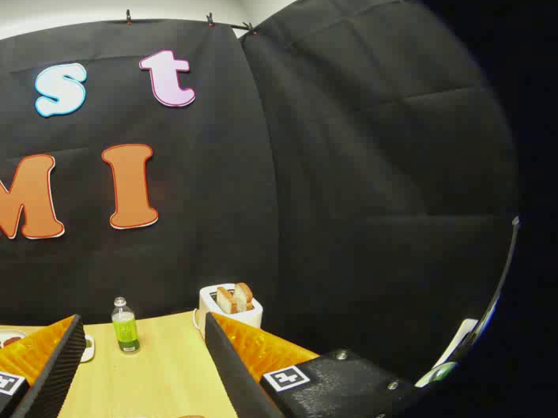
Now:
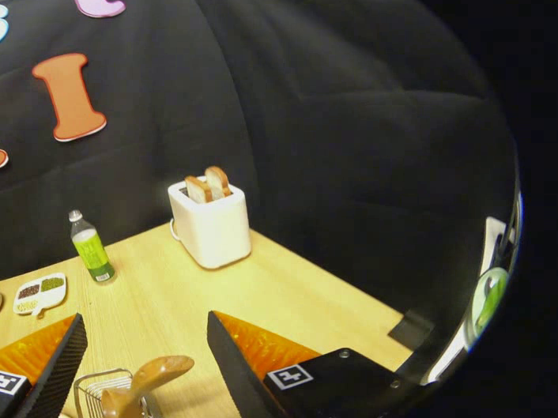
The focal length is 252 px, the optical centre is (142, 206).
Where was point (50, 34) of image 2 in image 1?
[123, 115]
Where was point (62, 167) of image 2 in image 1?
[111, 249]
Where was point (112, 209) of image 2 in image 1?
[146, 293]
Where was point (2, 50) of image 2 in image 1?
[77, 121]
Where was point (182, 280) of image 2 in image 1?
[195, 365]
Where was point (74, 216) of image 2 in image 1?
[119, 302]
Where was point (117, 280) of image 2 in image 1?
[140, 352]
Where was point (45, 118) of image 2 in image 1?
[105, 203]
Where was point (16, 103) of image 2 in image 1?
[81, 181]
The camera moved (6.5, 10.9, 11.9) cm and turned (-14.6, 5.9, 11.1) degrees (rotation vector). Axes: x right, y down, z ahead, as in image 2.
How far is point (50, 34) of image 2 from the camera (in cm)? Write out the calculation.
Match in image 1: (123, 115)
Lens distortion: too large to triangulate
Estimated depth ≈ 58.2 cm
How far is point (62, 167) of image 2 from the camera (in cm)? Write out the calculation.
Match in image 1: (111, 249)
Lens distortion: too large to triangulate
Estimated depth ≈ 73.2 cm
